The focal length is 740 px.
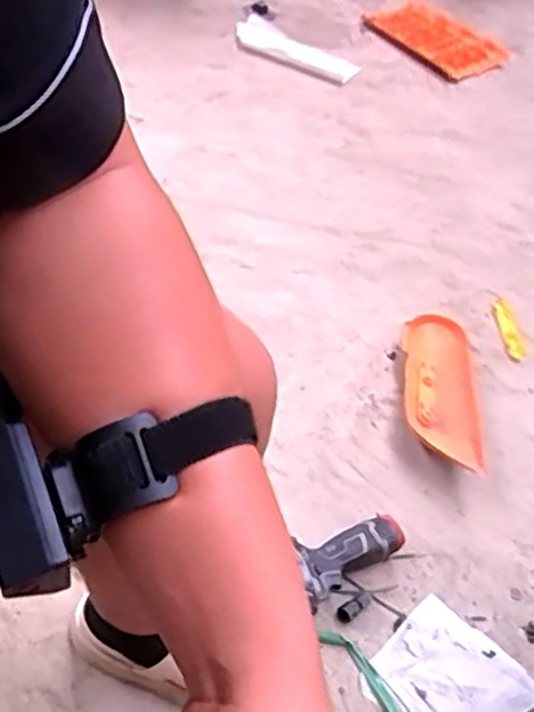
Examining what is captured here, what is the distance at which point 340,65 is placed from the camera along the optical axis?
192.9cm

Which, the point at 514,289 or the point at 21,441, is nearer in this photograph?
the point at 21,441

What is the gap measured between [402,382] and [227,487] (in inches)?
39.92

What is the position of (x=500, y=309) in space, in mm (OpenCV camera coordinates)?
(444, -79, 1506)

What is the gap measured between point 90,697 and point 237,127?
56.07 inches

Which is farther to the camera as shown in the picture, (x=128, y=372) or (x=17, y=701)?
(x=17, y=701)

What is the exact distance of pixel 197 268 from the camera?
0.335 meters

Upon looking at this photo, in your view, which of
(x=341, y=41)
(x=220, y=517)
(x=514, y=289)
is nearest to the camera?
(x=220, y=517)

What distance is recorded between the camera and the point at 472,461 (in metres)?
1.117

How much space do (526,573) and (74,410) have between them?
93.9 centimetres

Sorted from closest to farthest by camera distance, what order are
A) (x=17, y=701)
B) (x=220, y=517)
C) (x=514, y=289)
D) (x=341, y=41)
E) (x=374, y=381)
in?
1. (x=220, y=517)
2. (x=17, y=701)
3. (x=374, y=381)
4. (x=514, y=289)
5. (x=341, y=41)

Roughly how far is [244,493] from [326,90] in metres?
1.750

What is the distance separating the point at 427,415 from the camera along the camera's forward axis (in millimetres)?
1221

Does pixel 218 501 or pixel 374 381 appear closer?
pixel 218 501

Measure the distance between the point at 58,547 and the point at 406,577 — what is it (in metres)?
0.809

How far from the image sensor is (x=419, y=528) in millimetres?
1064

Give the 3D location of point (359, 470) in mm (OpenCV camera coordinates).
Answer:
(142, 177, 1135)

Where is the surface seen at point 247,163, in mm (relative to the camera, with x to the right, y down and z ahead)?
(-50, -416, 1767)

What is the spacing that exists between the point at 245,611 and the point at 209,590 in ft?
0.055

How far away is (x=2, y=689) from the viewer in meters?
0.753

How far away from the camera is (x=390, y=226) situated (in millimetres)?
1591

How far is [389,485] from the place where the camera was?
1.111 metres

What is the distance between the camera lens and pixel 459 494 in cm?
112.8
